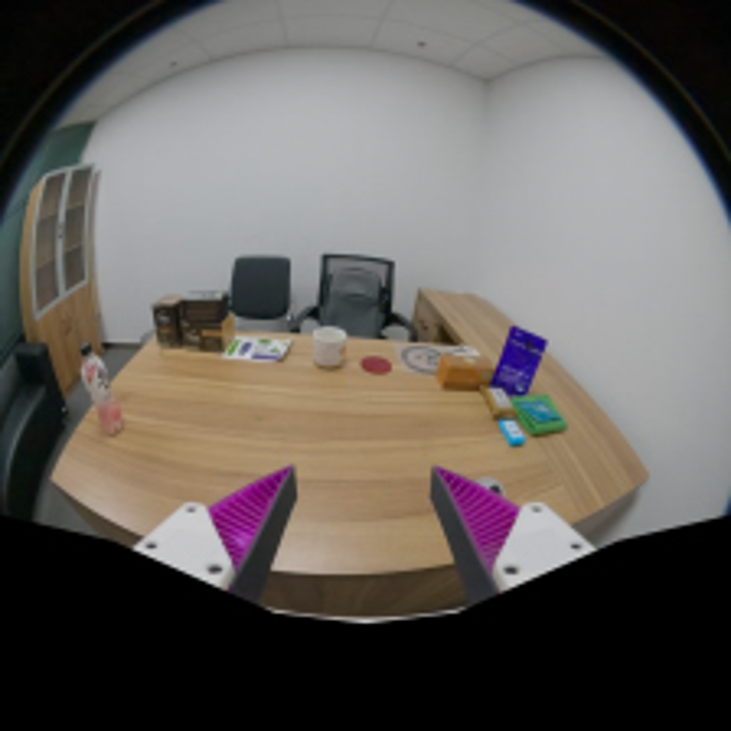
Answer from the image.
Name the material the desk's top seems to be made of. Wood or wood-look laminate.
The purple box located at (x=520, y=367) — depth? The distance between the lens and the purple box located at (x=520, y=367) is 744 mm.
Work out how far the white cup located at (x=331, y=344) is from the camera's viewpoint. The white cup located at (x=331, y=344) appears at a camera distance of 731 mm.
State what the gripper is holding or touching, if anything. The gripper is open and isn't holding anything.
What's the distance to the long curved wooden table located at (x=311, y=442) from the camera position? The camera sees the long curved wooden table located at (x=311, y=442) at a depth of 540 mm.
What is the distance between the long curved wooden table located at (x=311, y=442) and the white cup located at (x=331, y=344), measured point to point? The 3D distance between the long curved wooden table located at (x=311, y=442) and the white cup located at (x=331, y=344) comes to 281 mm.
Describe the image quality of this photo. The photo is a somewhat blurry, low-resolution fisheye view with dark edges.
